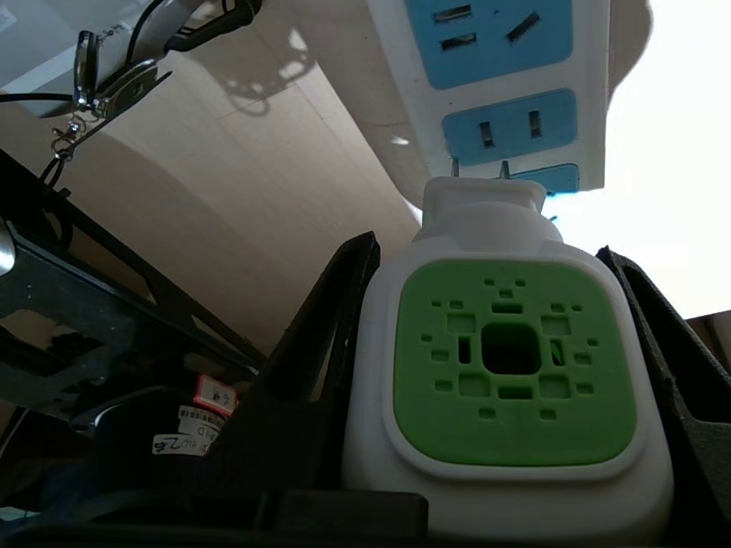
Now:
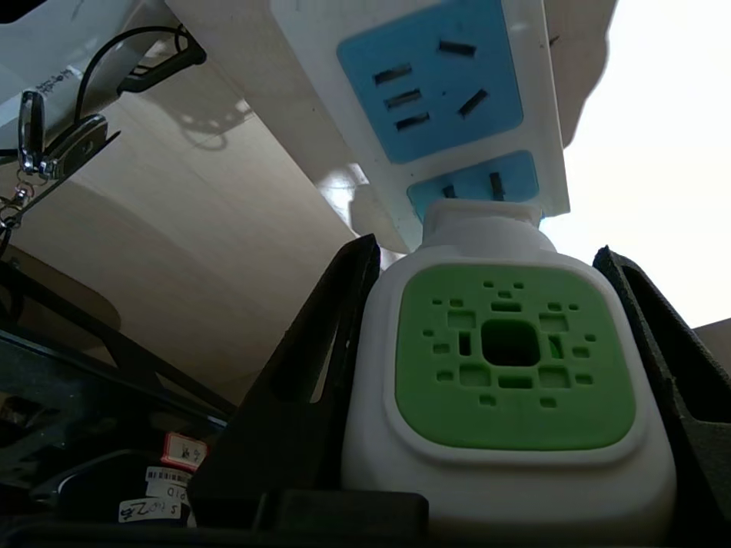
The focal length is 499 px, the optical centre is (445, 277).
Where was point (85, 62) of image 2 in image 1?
[136, 17]
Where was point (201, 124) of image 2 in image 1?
[245, 89]
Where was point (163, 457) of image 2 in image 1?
[195, 398]
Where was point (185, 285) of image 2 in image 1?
[217, 250]
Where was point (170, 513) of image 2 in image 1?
[200, 450]
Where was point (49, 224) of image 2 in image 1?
[92, 181]
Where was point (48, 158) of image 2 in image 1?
[100, 96]
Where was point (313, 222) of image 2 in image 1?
[346, 194]
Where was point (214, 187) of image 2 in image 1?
[251, 153]
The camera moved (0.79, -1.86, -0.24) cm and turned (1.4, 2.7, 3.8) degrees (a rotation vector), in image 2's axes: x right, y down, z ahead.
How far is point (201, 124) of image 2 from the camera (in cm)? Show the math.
Same point in image 1: (245, 89)
Lens distortion: small
Without the rotation = (245, 89) rotated by (-1.4, -2.7, -3.8) degrees = (207, 114)
Parallax in y = 114 - 124 = -10 px
Pixels from centre = 114 - 277 = -163 px
Depth = (focal length · move down - pixels from centre · move ahead) / parallax = (499 · (-1.86) - (-163) · (-0.24)) / (-10) = (-928.14 - 39.12) / (-10) = -967.26 / (-10) = 96.7 cm
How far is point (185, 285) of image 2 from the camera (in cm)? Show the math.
Same point in image 1: (217, 250)
Lens distortion: small
Without the rotation = (217, 250) rotated by (-1.4, -2.7, -3.8) degrees = (187, 278)
Parallax in y = 278 - 285 = -7 px, too small to triangulate
Estimated depth ≈ 131.4 cm
